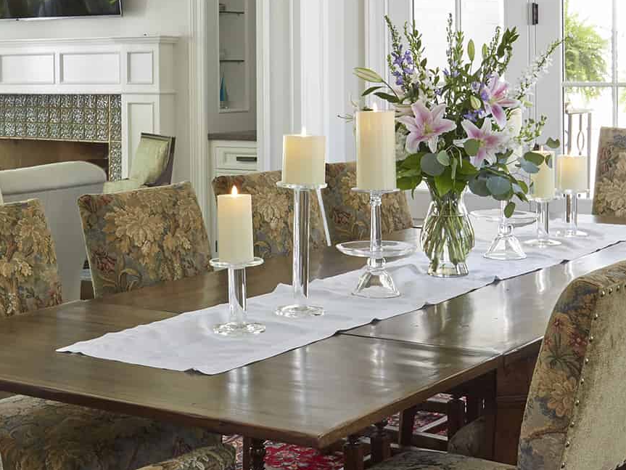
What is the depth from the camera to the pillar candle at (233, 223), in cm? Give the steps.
Edge pixels: (235, 189), (240, 266)
Real span parallel to the image plane: about 14.0 cm
Apparent span = sqrt((240 - 235)^2 + (266 - 189)^2) = 77 px
Focal length: about 1250 px
Depth = focal length * real span / apparent span = 1250 * 14.0 / 77 = 227.3 cm
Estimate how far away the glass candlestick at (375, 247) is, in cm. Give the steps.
Edge pixels: (373, 190), (373, 298)
Real span parallel to the image plane: about 24.8 cm
Apparent span = 298 - 190 = 108 px
Depth = focal length * real span / apparent span = 1250 * 24.8 / 108 = 287.0 cm
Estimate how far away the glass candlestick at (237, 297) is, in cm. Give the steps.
Edge pixels: (237, 263), (237, 335)
Real span parallel to the image plane: about 13.9 cm
Apparent span = 335 - 263 = 72 px
Depth = focal length * real span / apparent span = 1250 * 13.9 / 72 = 241.3 cm
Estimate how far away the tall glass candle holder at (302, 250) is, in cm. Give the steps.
Edge pixels: (300, 184), (299, 318)
Real span parallel to the image plane: about 28.3 cm
Apparent span = sqrt((300 - 299)^2 + (318 - 184)^2) = 134 px
Depth = focal length * real span / apparent span = 1250 * 28.3 / 134 = 264.0 cm
